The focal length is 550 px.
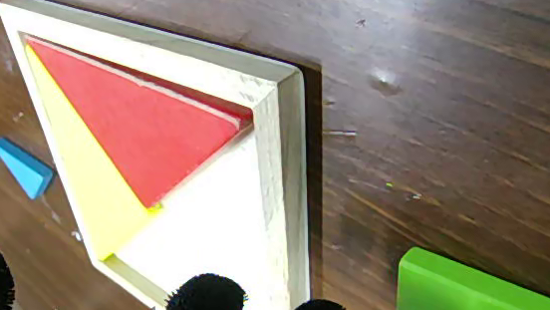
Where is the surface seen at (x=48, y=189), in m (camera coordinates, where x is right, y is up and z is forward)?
(-0.152, -0.023, 0.351)

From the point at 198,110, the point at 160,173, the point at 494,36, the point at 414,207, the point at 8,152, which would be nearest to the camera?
the point at 494,36

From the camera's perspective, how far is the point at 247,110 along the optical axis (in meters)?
0.165

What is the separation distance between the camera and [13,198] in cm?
41.9

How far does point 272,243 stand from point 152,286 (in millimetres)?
135

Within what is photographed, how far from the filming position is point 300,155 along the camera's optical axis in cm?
16.3

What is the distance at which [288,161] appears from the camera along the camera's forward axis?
0.161 metres

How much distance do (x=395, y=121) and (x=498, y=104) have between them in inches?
1.00

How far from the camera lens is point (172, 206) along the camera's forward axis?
0.767ft

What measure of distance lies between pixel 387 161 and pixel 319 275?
5.9 cm

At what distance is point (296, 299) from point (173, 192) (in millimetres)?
70

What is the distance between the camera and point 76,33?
204 millimetres

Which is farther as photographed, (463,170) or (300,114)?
(300,114)

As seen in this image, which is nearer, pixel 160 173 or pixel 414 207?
pixel 414 207

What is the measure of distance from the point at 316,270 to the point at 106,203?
14.1 centimetres

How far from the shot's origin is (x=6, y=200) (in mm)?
438

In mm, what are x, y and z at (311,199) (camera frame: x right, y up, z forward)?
(11, -14, 172)

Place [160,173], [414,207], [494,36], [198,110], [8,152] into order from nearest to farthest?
[494,36] → [414,207] → [198,110] → [160,173] → [8,152]

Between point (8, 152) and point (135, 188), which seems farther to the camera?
point (8, 152)

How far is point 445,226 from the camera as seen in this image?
0.143 metres

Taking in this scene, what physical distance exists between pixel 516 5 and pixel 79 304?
16.56 inches

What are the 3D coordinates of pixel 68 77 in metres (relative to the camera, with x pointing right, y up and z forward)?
(-0.086, 0.032, 0.223)

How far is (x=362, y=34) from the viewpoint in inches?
5.25
